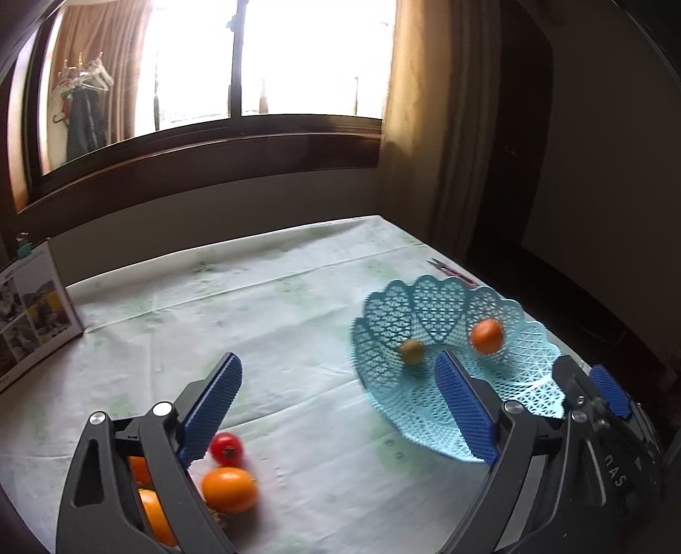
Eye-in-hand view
between the cloth-covered table located at (x=277, y=298) and point (x=296, y=390) which is further from camera
The cloth-covered table located at (x=277, y=298)
how far away is point (x=128, y=339) from the camera in this shot
(Unit: millimeters)
~242 mm
Which of these two is further from the camera: point (x=539, y=262), point (x=342, y=244)?
Point (x=539, y=262)
Which sits in front relative to the camera, point (x=543, y=362) or point (x=175, y=150)?
Point (x=543, y=362)
From this vantage point, how far off is point (x=333, y=289), in millimeters?
~350 mm
Can you estimate how far the cloth-covered table located at (x=277, y=298) is from point (x=333, y=289), in millimeters?
~75 mm
